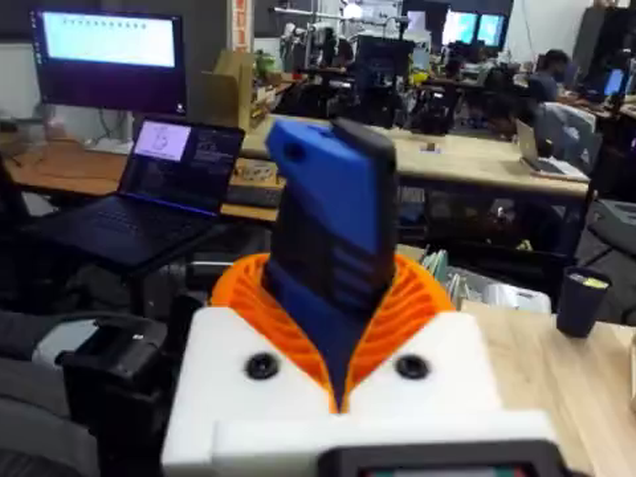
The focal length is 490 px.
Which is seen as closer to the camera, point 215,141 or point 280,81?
point 215,141

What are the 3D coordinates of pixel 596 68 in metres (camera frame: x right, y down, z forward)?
(2.984, -1.825, 5.115)

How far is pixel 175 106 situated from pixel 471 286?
1.33 metres

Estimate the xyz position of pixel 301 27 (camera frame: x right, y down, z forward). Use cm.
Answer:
(-16.6, -213.5, 485.7)

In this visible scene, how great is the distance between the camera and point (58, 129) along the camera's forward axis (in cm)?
199.7

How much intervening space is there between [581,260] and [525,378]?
106.70 inches

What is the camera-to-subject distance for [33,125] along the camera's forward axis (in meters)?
1.89

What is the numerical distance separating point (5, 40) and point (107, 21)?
0.92m

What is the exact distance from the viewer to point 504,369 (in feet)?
2.38

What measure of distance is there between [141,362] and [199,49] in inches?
114.60

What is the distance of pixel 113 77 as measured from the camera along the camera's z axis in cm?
183.0

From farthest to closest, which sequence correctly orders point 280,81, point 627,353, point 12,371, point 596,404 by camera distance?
1. point 280,81
2. point 627,353
3. point 596,404
4. point 12,371

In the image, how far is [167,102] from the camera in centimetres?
183.4

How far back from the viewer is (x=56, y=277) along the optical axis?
1.82 metres

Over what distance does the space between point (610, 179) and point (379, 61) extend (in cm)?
218.3

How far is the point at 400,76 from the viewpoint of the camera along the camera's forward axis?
4152 millimetres

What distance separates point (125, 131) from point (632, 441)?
6.478 feet

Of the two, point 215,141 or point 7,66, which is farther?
point 7,66

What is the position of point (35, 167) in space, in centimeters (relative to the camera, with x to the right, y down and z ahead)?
(-96.0, -24.2, 165.3)

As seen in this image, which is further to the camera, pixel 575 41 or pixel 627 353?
pixel 575 41

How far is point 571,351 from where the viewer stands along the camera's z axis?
0.78 m

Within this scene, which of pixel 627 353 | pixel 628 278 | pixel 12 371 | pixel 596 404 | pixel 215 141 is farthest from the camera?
pixel 628 278

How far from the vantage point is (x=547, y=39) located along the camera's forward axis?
5458 mm
